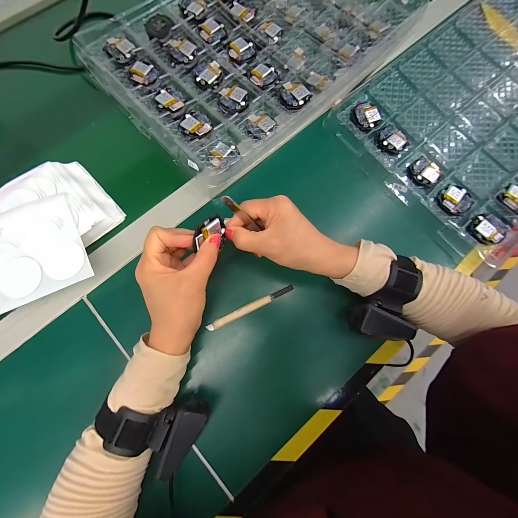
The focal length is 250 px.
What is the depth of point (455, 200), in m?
0.33
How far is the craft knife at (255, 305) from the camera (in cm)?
30.2
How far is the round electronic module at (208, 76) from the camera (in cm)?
36.1
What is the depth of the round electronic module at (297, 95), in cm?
35.3
